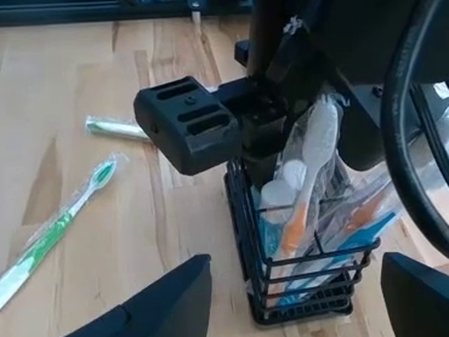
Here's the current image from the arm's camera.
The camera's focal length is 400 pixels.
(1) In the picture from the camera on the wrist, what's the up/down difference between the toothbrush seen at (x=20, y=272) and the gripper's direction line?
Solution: down: 10.8 cm
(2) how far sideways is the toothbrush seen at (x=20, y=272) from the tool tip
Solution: left: 20.7 cm
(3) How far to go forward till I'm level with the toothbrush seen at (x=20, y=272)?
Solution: approximately 17.5 cm
